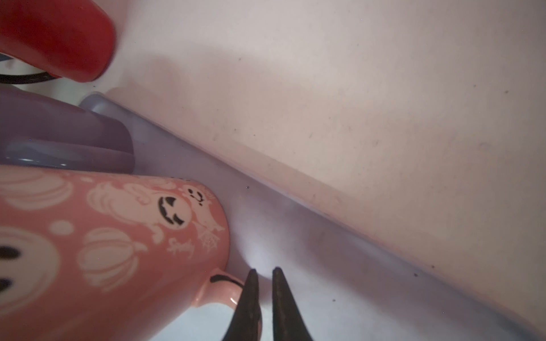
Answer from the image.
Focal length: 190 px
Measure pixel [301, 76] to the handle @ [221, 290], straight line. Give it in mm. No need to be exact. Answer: Going straight from pixel [301, 76] to the handle @ [221, 290] covers 137 mm.
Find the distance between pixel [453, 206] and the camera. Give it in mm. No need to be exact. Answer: From the lens, pixel [453, 206] is about 97 mm away.
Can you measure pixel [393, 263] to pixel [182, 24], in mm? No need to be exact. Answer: Straight-line distance, pixel [393, 263] to pixel [182, 24]: 238 mm.
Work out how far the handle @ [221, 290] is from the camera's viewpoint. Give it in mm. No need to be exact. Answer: The distance from the camera to the handle @ [221, 290] is 112 mm.
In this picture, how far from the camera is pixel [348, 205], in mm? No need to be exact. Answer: The photo places pixel [348, 205] at a depth of 115 mm.
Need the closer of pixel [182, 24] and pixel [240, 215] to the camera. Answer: Weighing pixel [182, 24] against pixel [240, 215] for camera distance, the nearer is pixel [240, 215].
